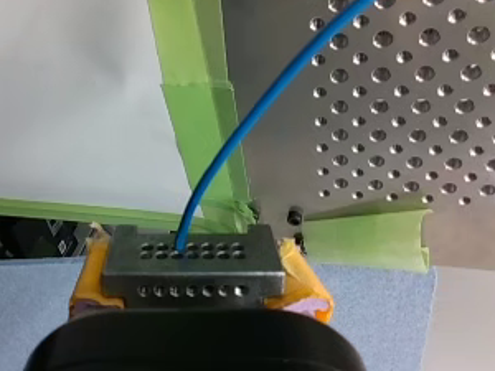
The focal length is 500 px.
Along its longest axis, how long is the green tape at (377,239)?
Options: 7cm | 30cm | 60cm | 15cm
7cm
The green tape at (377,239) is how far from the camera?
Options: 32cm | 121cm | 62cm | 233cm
32cm
